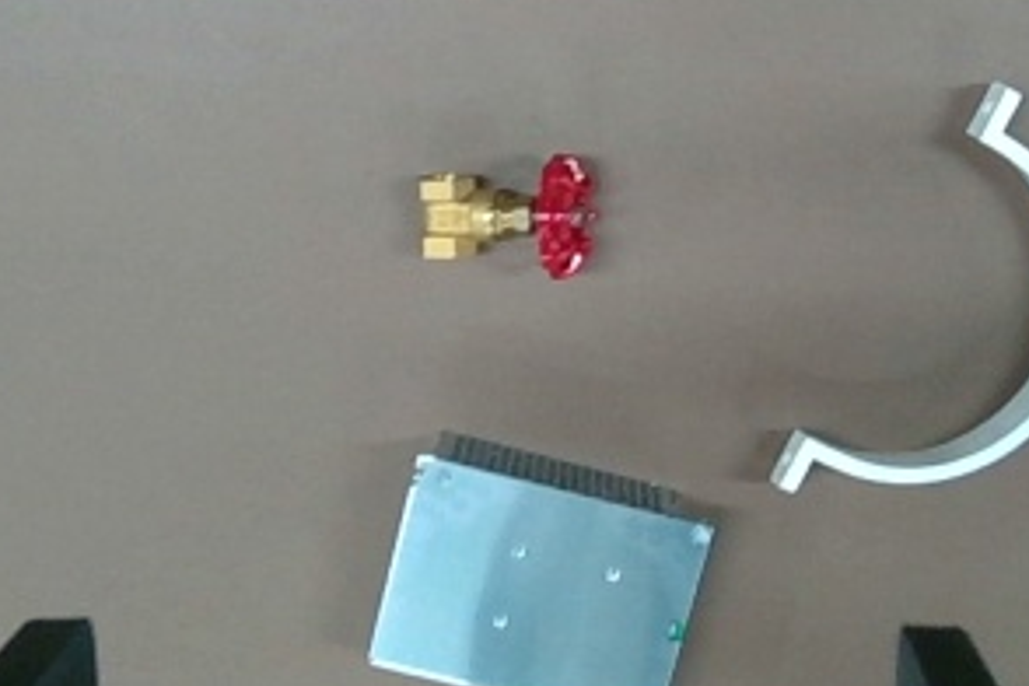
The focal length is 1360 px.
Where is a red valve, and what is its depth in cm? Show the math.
Position in the image: (565, 215)
Edges: (565, 155), (565, 278)
Size in the image = 278 - 155 = 123 px
Real size ~ 5.0 cm
Distance from the camera = focal length * real size / size in the image = 1360 * 5.0 / 123 = 55.3 cm
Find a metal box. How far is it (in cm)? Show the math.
Position in the image: (544, 575)
Edges: (398, 545), (687, 617)
Size in the image = sqrt((687 - 398)**2 + (617 - 545)**2) = 298 px
Real size ~ 12.8 cm
Distance from the camera = focal length * real size / size in the image = 1360 * 12.8 / 298 = 58.4 cm
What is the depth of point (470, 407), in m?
0.611
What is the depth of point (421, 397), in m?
0.610
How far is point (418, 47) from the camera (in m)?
0.589
